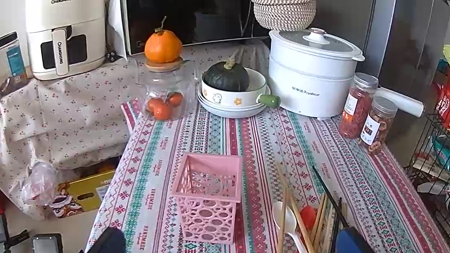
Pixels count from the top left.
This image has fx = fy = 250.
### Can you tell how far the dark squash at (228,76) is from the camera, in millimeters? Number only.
523

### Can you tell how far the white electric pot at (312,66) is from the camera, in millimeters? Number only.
491

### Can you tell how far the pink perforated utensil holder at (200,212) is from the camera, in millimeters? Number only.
291

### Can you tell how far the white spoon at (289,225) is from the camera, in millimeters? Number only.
353

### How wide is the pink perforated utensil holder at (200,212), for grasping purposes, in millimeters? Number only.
74

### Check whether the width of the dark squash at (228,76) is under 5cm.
No

